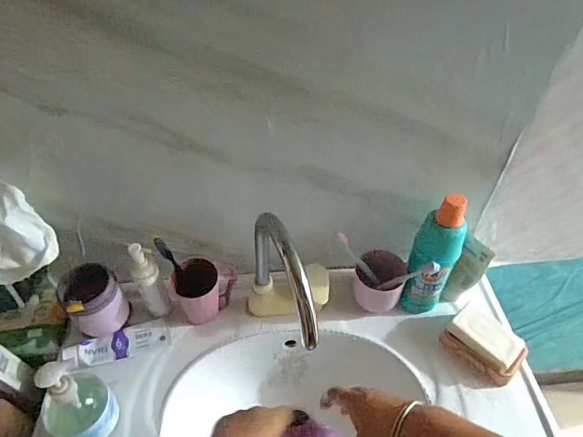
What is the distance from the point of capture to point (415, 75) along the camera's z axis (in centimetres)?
52.3

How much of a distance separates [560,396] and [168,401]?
1.346 metres

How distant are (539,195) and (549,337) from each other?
21.73 inches

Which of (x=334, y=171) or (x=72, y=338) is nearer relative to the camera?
(x=334, y=171)

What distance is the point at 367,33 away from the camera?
501mm

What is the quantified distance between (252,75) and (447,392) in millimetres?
560

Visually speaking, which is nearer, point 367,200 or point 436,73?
point 436,73

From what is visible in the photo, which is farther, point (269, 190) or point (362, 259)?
point (362, 259)

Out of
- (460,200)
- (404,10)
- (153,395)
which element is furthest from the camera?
(153,395)

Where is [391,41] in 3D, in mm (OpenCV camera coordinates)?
(123, -218, 504)

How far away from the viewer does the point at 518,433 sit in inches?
23.71

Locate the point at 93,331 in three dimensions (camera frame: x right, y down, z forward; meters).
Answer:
(-0.323, 0.185, 0.668)

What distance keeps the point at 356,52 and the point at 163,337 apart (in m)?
0.547

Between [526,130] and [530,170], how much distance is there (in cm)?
8.8

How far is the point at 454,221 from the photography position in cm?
59.7

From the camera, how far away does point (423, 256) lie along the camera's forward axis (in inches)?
26.21

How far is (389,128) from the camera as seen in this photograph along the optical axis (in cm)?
57.1

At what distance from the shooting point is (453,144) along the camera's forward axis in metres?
0.579

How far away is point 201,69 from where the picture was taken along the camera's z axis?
493mm

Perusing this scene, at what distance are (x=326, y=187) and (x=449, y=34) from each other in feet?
0.846

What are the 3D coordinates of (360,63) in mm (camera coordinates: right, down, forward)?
(87, -198, 521)

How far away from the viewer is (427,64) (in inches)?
20.19

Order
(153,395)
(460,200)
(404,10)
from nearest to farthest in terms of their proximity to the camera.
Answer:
(404,10)
(460,200)
(153,395)
